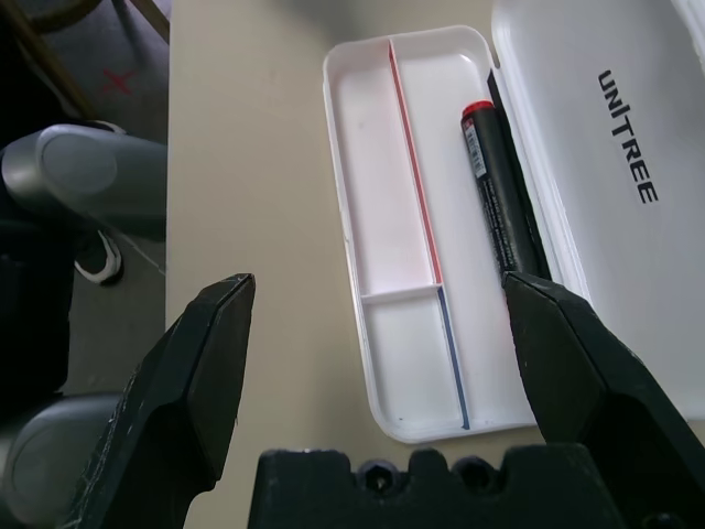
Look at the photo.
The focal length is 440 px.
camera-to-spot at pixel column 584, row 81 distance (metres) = 0.168
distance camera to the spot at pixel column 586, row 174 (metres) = 0.171
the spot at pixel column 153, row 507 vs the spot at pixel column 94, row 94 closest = spot at pixel column 153, row 507
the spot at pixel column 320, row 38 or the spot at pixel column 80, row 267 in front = spot at pixel column 320, row 38
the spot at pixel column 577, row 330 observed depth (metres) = 0.088
